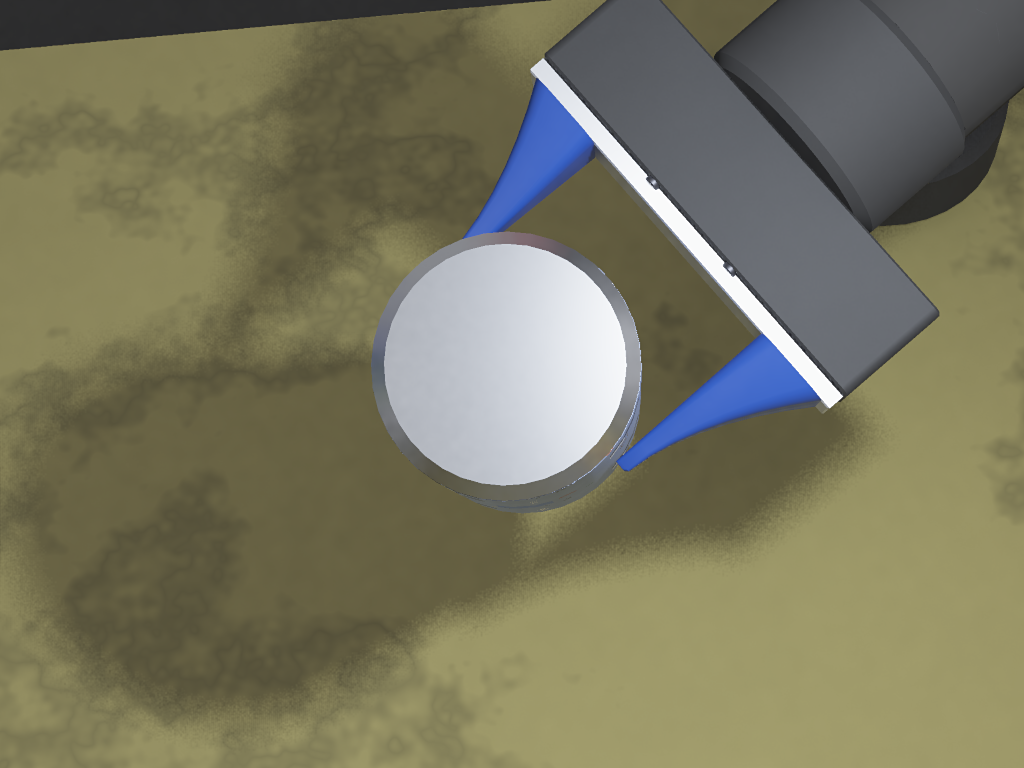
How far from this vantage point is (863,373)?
0.65 metres

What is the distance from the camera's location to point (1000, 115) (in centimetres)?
96.0

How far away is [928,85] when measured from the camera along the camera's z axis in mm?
639

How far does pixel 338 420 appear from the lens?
3.028ft

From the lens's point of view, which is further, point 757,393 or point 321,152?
point 321,152

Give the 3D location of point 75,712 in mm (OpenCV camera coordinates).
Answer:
(-165, 124, 857)

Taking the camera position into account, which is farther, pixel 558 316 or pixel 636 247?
pixel 636 247

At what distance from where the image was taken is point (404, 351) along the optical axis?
616 mm

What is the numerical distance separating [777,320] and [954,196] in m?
0.33

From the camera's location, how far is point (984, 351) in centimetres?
93.8

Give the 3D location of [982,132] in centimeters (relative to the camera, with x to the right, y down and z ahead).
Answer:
(19.8, -10.6, 95.4)

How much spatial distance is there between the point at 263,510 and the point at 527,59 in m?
0.25

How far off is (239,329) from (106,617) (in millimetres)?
140

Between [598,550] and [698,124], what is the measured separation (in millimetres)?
273

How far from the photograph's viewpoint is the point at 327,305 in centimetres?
95.2

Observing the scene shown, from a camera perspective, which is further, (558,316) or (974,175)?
(974,175)

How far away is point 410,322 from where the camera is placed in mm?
617
